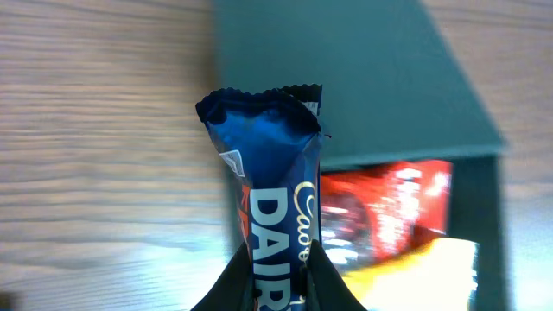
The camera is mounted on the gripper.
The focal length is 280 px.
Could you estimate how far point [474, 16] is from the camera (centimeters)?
Roughly 29.8 centimeters

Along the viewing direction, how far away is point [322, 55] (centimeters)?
Roughly 21.1 centimeters

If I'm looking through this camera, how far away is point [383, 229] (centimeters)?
Roughly 20.3 centimeters

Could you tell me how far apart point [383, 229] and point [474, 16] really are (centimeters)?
Roughly 26.1 centimeters

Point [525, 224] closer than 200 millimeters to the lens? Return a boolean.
False

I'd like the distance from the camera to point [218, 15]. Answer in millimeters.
Roughly 213 millimeters

